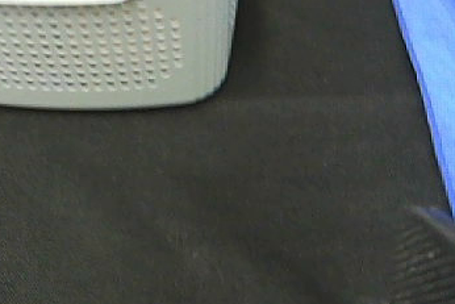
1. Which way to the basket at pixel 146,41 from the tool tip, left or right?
left
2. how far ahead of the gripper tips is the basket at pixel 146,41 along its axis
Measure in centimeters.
Around 33.2 centimeters forward.
